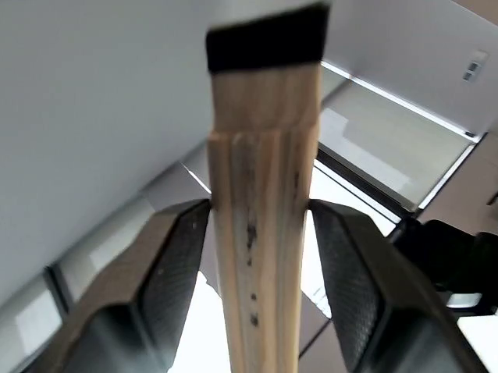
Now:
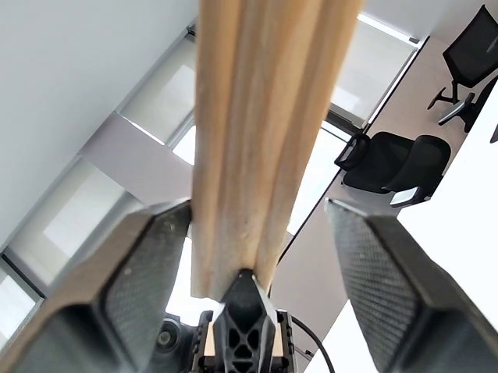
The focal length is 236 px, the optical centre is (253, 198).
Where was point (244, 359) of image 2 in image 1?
moved
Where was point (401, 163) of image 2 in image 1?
[457, 258]
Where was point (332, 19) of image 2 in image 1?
moved
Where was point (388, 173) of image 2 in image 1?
[441, 267]
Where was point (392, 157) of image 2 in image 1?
[446, 249]
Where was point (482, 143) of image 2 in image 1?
out of view
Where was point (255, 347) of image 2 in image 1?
moved
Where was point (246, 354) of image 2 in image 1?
moved
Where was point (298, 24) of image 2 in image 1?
moved
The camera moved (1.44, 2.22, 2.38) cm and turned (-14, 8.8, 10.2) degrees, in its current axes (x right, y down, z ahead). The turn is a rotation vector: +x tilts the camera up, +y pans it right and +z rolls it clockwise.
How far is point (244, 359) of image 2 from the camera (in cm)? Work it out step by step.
Match in image 1: it moved, so can't triangulate
Depth by eye ~ 9.7 cm
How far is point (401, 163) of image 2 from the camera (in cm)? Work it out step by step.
Match in image 1: (457, 258)
Lens distortion: small
Corrected for the turn = (457, 258) rotated by (14, -8.8, -10.2) degrees = (400, 167)
Disparity in y = 167 - 163 = 4 px, too small to triangulate
Depth by eye ~ 165.1 cm
